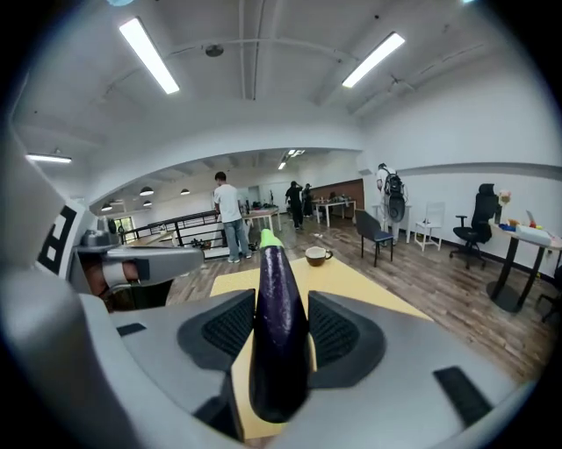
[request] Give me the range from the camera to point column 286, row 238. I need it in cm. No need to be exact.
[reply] Its depth is about 381 centimeters.
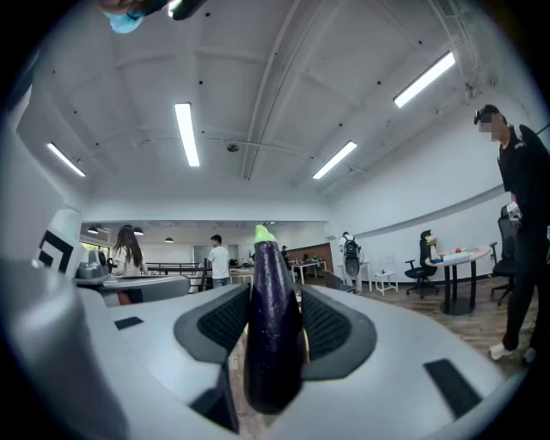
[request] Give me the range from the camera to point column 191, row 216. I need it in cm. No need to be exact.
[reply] Its depth is about 308 centimeters.
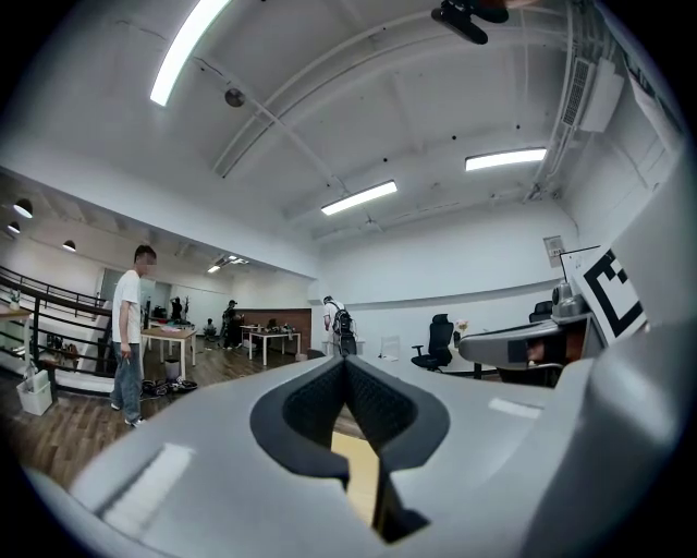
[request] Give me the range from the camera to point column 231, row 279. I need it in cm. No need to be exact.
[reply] Its depth is about 678 centimeters.
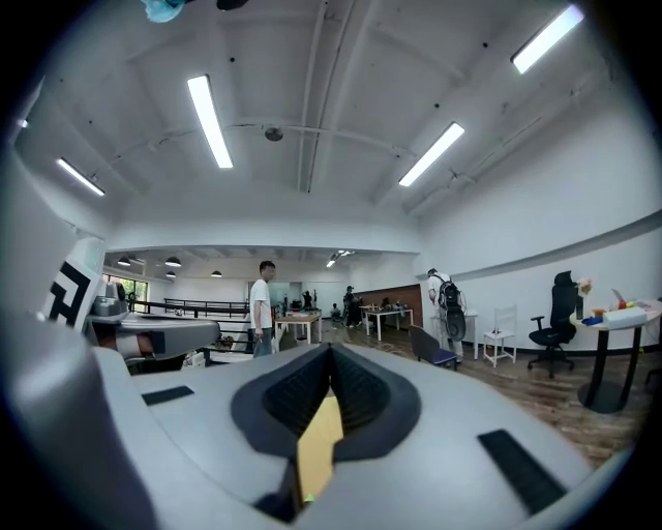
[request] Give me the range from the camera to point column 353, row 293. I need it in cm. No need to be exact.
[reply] Its depth is about 674 centimeters.
